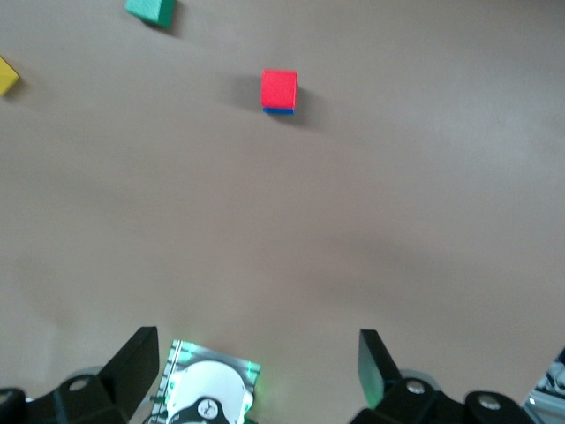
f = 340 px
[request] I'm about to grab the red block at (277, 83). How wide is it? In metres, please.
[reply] 0.050 metres.
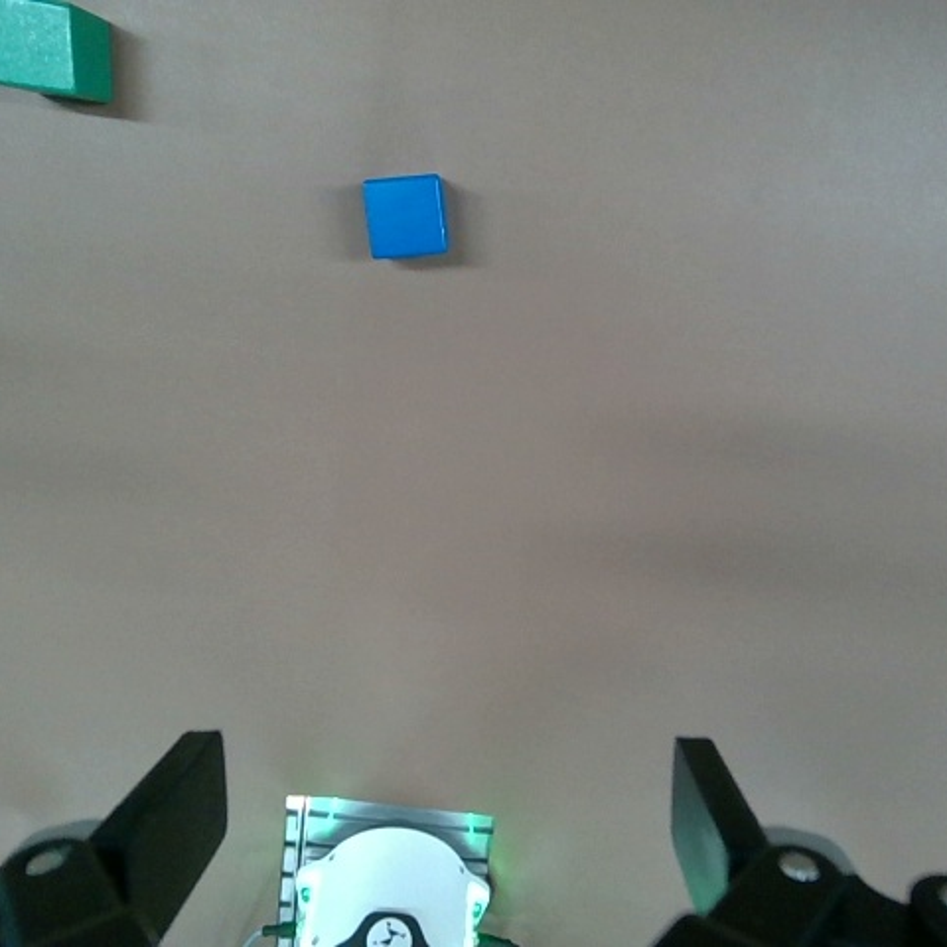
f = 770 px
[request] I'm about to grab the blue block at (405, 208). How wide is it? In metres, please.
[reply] 0.050 metres.
